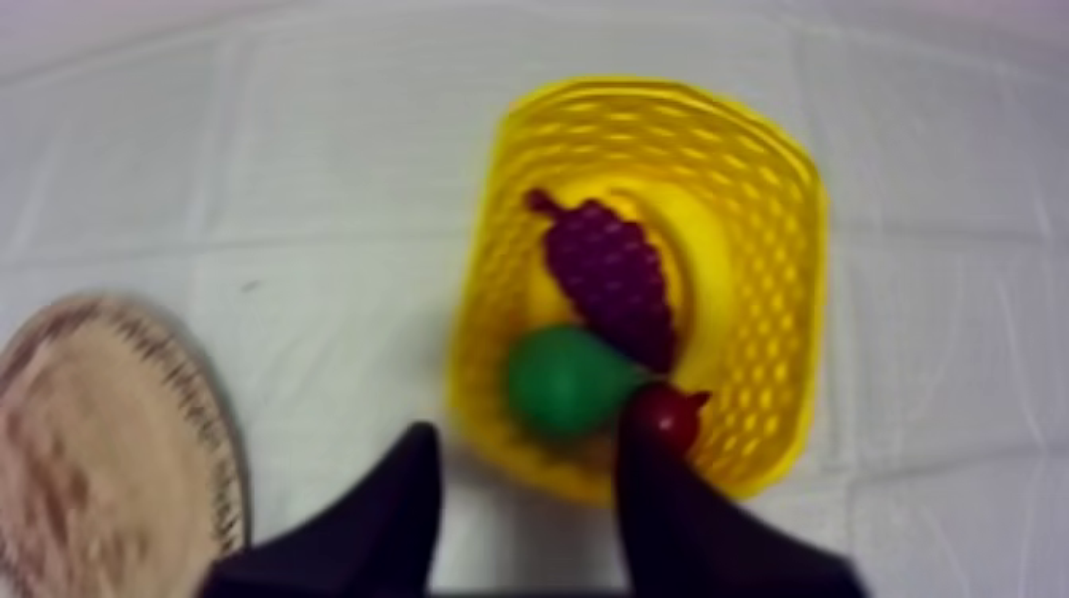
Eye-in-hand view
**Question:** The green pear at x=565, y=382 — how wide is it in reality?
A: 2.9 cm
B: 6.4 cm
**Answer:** B

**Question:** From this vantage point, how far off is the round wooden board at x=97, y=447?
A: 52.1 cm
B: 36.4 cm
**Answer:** B

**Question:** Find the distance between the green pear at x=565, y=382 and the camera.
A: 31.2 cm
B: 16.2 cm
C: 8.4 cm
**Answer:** A

